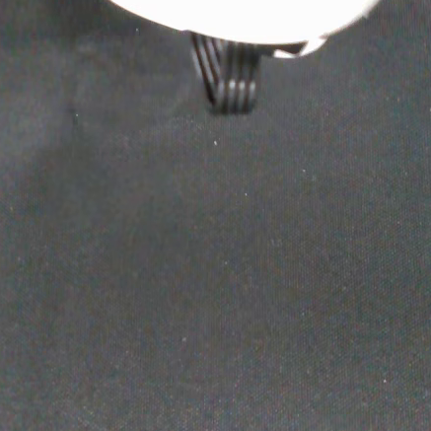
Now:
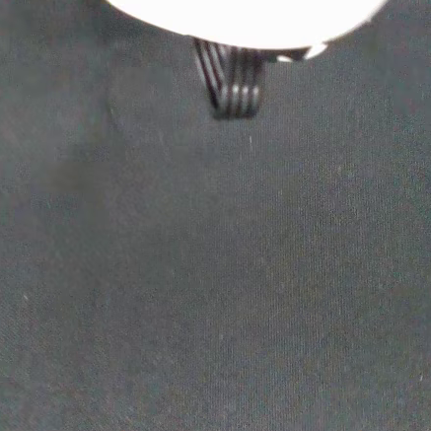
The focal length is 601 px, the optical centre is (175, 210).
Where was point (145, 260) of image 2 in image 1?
[108, 264]
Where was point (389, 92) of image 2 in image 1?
[351, 95]
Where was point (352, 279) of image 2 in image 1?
[315, 281]
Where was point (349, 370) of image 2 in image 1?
[312, 373]
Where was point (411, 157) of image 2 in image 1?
[374, 159]
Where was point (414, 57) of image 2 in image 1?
[377, 60]
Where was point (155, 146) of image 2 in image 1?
[119, 149]
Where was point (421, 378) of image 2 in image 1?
[384, 381]
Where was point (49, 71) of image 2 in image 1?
[14, 74]
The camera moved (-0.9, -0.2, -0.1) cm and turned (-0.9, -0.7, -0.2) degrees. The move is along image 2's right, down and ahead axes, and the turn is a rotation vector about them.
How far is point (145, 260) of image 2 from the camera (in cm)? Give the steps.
Match in image 1: (108, 264)
Lens distortion: small
Corrected for the turn = (108, 264) rotated by (0.9, 0.7, 0.2) degrees = (115, 254)
Disparity in x = 115 − 145 = -30 px
Pixels from centre = 115 − 175 = -60 px
Depth = (focal length × move right − pixels from centre × move ahead) ÷ disparity = (601 × (-0.9) − (-60) × (-0.1)) ÷ (-30) = (-540.9 − 6) ÷ (-30) = -546.9 ÷ (-30) = 18.2 cm
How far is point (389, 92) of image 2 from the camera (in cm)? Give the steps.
Match in image 1: (351, 95)
Lens distortion: small
Corrected for the turn = (351, 95) rotated by (0.9, 0.7, 0.2) degrees = (360, 85)
Disparity in x = 360 − 389 = -29 px
Pixels from centre = 360 − 175 = 185 px
Depth = (focal length × move right − pixels from centre × move ahead) ÷ disparity = (601 × (-0.9) − 185 × (-0.1)) ÷ (-29) = (-540.9 − (-18.5)) ÷ (-29) = -522.4 ÷ (-29) = 18.0 cm
